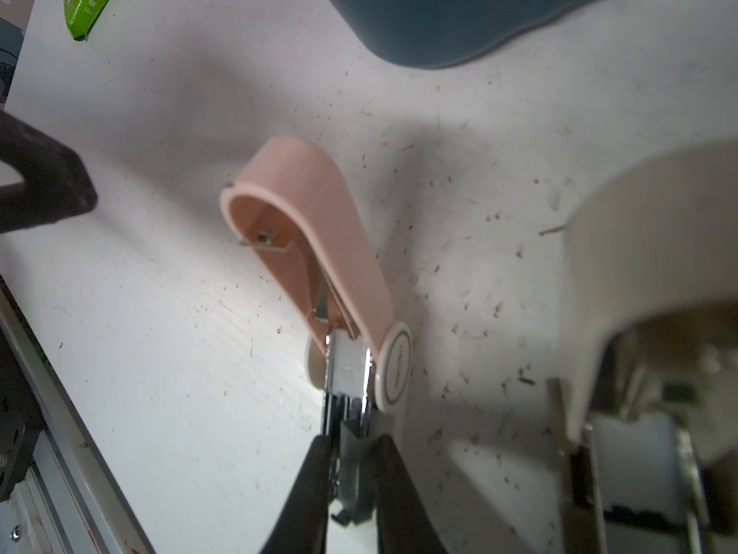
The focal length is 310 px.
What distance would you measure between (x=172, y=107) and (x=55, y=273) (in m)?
0.178

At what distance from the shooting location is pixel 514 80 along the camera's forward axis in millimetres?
101

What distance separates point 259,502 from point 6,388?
0.273 metres

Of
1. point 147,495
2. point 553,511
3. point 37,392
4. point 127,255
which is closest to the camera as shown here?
point 553,511

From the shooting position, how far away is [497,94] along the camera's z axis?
102mm

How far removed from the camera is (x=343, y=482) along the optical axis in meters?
0.090

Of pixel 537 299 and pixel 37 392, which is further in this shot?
pixel 37 392

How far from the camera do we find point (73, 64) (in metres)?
0.271

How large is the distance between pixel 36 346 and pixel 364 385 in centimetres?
33.9

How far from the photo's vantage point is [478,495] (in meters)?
0.097

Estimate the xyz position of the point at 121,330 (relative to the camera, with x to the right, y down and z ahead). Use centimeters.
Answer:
(-15.8, 3.2, 19.0)

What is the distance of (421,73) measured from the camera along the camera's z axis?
0.375 ft

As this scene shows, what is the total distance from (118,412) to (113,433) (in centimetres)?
1.3

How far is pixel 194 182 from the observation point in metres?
0.169

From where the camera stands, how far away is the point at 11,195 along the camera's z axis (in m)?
0.073

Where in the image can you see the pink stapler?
(321,239)

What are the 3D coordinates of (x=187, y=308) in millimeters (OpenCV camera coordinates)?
(-97, 16, 161)

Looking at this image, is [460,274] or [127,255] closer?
[460,274]
